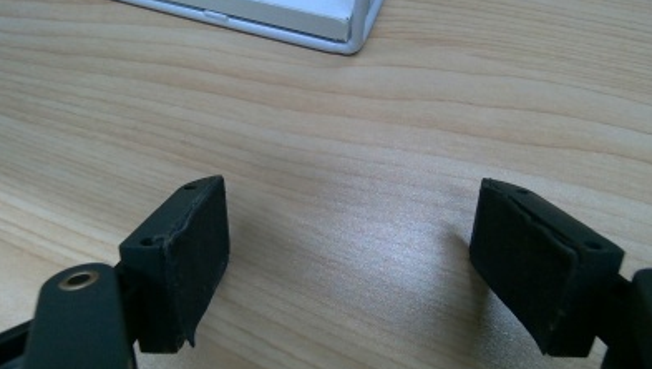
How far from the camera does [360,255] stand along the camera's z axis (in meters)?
0.104

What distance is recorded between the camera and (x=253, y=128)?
125mm

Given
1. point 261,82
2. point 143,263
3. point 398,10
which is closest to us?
point 143,263

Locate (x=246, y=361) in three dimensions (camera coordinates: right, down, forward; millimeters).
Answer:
(-20, 45, 90)

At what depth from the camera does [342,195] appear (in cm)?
11.4

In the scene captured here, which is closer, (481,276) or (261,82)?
(481,276)

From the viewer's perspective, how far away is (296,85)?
135 millimetres

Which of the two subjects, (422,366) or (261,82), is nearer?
(422,366)

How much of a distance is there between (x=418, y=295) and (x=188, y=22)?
13.9cm

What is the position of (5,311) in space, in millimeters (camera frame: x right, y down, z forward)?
(-86, 34, 95)

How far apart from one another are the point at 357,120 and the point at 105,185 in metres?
0.086

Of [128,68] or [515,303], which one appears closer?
[515,303]

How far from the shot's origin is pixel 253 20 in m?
0.143

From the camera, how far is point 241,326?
9.4 cm

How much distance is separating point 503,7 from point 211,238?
158 mm

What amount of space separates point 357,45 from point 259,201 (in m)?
0.072

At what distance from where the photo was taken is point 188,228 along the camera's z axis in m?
0.069

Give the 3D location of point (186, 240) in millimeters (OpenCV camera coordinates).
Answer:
(-27, 11, 68)

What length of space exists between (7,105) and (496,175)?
0.173 m

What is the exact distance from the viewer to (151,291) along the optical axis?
2.47 inches

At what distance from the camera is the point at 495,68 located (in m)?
0.141

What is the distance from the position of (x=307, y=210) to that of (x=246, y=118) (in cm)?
4.2

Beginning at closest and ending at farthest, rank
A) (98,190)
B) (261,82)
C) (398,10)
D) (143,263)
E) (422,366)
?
(143,263) < (422,366) < (98,190) < (261,82) < (398,10)
